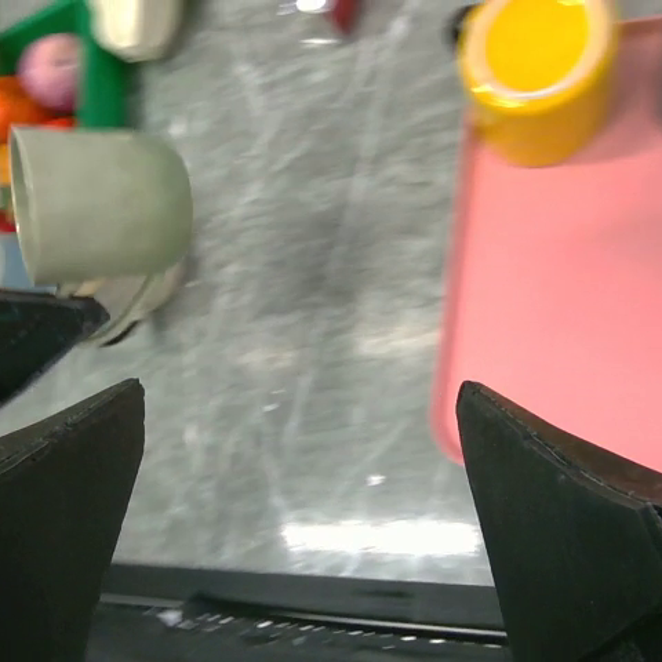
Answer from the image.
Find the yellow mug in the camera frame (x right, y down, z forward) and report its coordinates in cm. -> (12.1, -14.9, 29.8)
